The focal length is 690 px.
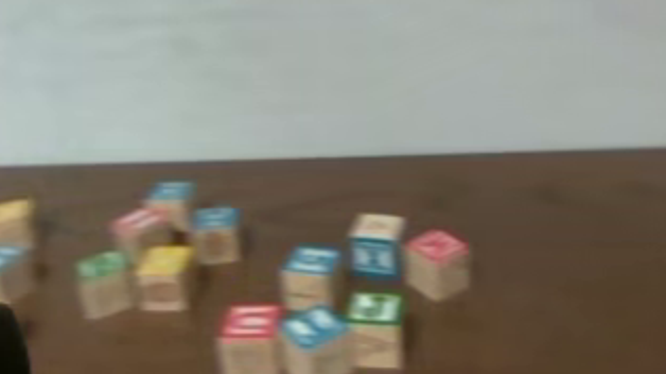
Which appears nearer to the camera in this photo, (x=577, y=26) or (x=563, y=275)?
(x=563, y=275)

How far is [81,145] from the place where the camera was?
26.94 inches

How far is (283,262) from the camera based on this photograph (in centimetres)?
50.5

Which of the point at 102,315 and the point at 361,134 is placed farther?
the point at 361,134

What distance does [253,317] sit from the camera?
0.40 metres

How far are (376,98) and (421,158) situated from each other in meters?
0.07

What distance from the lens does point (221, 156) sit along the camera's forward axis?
0.67 metres

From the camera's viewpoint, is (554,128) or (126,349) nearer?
(126,349)

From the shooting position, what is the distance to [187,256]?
0.47 meters

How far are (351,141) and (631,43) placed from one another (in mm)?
264

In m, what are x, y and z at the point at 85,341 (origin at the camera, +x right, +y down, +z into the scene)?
(-0.154, 0.095, 0.449)

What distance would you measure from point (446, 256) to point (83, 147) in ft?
1.34

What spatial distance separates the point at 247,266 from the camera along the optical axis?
0.51 metres

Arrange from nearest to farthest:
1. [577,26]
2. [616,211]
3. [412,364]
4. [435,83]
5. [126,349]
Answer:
[412,364], [126,349], [616,211], [577,26], [435,83]

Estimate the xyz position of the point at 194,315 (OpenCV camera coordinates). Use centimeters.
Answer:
(-8.9, 8.2, 46.2)

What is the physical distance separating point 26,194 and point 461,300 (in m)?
0.42

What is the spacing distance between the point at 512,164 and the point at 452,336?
9.34 inches

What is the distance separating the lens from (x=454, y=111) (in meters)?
0.62

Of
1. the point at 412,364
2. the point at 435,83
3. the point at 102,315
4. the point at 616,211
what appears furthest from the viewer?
the point at 435,83

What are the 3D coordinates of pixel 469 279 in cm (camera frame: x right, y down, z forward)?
(9.2, 6.1, 46.6)

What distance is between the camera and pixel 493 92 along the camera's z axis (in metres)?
0.61

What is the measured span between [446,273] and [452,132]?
219mm

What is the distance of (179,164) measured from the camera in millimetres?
675
